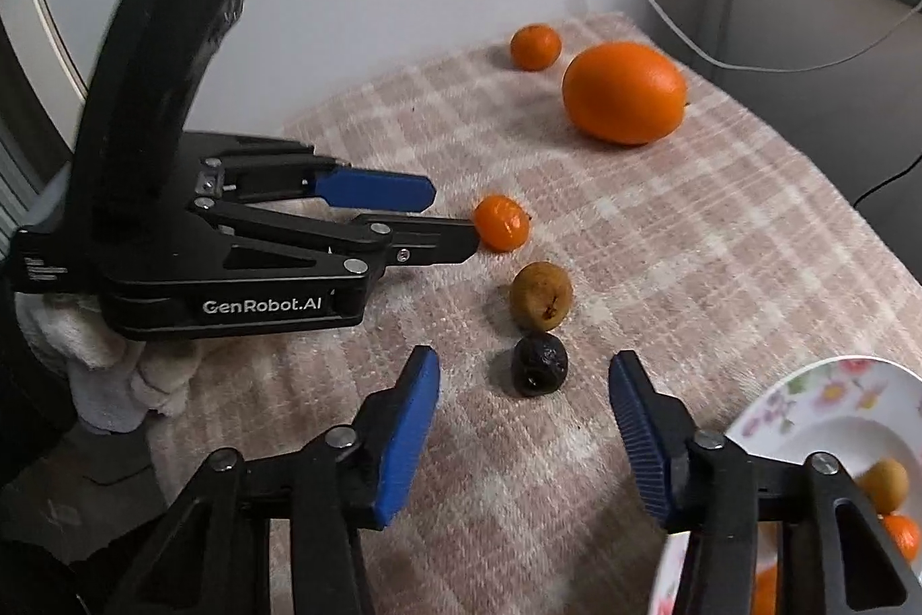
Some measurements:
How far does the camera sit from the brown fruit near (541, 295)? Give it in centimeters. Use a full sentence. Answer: The camera sees the brown fruit near (541, 295) at a depth of 16.8 centimeters.
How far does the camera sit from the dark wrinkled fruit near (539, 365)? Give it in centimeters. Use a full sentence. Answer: The camera sees the dark wrinkled fruit near (539, 365) at a depth of 15.4 centimeters.
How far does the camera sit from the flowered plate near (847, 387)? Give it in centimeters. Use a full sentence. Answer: The camera sees the flowered plate near (847, 387) at a depth of 12.7 centimeters.
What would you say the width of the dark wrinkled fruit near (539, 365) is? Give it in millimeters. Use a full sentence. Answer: The real width of the dark wrinkled fruit near (539, 365) is roughly 22 millimeters.
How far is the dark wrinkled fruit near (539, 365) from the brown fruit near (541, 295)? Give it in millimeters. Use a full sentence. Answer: A string stretched from the dark wrinkled fruit near (539, 365) to the brown fruit near (541, 295) would measure 29 millimeters.
